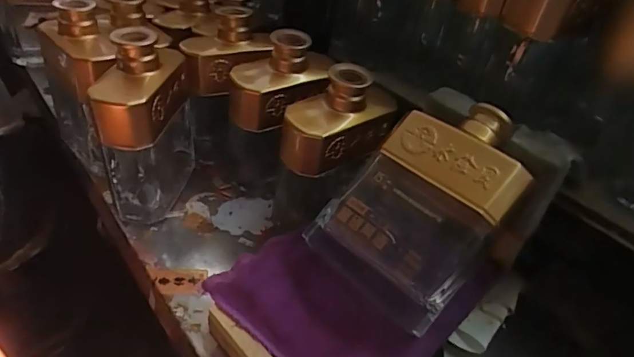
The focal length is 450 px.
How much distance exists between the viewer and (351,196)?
34.0 cm

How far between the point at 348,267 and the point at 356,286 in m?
0.015

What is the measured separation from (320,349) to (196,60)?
0.297 m

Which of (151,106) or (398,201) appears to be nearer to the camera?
(398,201)

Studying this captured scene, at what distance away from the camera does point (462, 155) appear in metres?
0.321

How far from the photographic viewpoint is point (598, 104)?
1.184 ft

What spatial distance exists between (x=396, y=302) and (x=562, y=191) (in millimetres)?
167

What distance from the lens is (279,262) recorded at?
0.359 m

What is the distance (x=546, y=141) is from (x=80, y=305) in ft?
2.214

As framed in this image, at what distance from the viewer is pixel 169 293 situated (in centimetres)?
38.6

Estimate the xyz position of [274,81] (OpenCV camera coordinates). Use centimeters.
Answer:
(-3.9, -9.0, 41.8)

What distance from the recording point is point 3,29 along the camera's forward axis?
802 mm

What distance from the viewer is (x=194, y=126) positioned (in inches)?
19.78

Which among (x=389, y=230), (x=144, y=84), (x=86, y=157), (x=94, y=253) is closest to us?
(x=389, y=230)

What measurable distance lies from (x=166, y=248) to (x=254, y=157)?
15.0cm

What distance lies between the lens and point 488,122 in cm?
34.5

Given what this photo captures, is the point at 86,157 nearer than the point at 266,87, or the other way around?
the point at 266,87

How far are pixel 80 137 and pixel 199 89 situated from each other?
0.148m

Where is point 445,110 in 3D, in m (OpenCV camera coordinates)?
(0.110, -0.058, 0.386)

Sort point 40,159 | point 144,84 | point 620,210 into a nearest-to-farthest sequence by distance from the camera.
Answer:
point 620,210 < point 144,84 < point 40,159

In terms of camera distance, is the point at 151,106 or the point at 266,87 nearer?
the point at 151,106

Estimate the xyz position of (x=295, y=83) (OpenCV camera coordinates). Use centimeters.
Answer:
(-2.0, -8.9, 42.1)

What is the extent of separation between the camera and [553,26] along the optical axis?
346 millimetres
